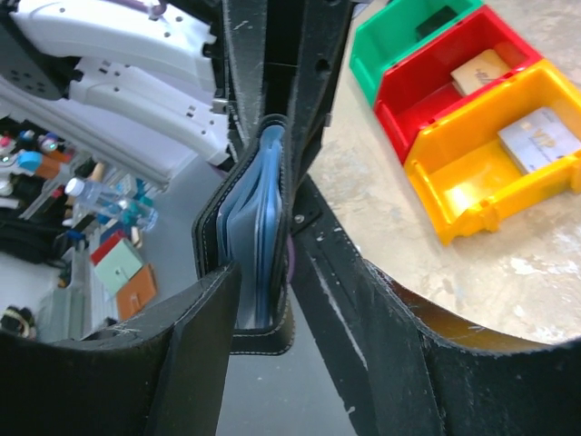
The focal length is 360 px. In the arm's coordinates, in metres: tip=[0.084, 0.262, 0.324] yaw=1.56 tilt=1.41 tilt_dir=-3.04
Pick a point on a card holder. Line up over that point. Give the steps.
Card holder: pixel (247, 209)
Spot straight below the gripper: (294, 266)
Gap right in the image ≈ 0.001 m
Gap up in the image ≈ 0.012 m
Image right, in the arm's axes = (cos(yaw), sin(yaw)) = (cos(1.56), sin(1.56)) = (0.011, 1.000)
Image up, in the arm's axes = (-sin(yaw), cos(yaw)) = (-1.000, 0.011)
Move = gap right * image right + gap up * image up = 0.001 * (0.011, 1.000) + 0.012 * (-1.000, 0.011) = (-0.012, 0.001) m
Target = tip + move = (0.084, 0.262) + (-0.012, 0.001) = (0.072, 0.263) m
Distance to move = sqrt((-0.012)^2 + 0.001^2) = 0.012 m
Lined up before moving (within 0.02 m)? 0.012 < 0.02, so yes
